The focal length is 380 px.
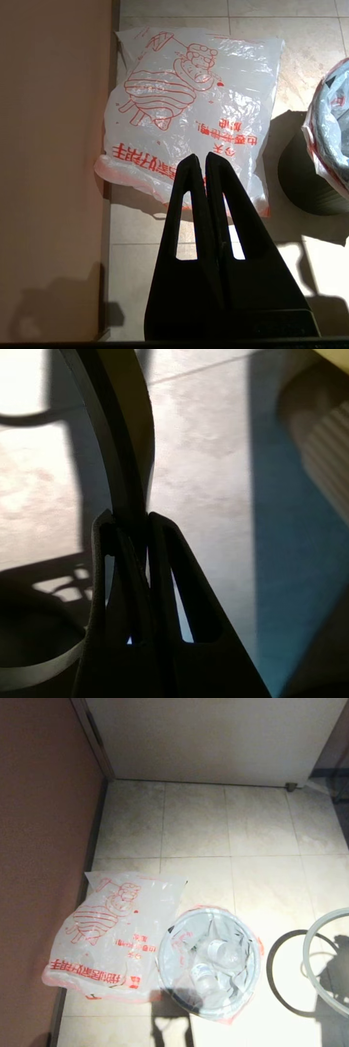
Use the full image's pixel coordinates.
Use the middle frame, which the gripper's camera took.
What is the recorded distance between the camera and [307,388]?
500 mm

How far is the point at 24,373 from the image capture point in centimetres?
44.9

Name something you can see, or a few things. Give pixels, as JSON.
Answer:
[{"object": "hoop", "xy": [123, 443]}]

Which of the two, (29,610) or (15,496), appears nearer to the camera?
(15,496)

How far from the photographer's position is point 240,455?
59.0cm

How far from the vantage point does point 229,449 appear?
1.905ft

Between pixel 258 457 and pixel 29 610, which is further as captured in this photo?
pixel 29 610

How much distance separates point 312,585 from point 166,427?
18.64 inches

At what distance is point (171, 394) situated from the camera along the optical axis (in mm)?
509

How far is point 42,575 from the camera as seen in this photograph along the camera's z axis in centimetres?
67.1

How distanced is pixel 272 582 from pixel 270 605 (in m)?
0.069

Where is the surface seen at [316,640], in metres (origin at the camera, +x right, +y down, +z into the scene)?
(0.324, 0.275, 0.948)

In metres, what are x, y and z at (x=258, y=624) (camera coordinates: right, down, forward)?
(0.178, 0.223, 0.872)

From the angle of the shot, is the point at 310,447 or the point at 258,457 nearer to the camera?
the point at 310,447

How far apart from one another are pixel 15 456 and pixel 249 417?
33.0cm

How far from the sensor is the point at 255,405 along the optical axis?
1.790 ft

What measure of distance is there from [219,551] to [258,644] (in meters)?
0.340

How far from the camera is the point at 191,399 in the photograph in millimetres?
521
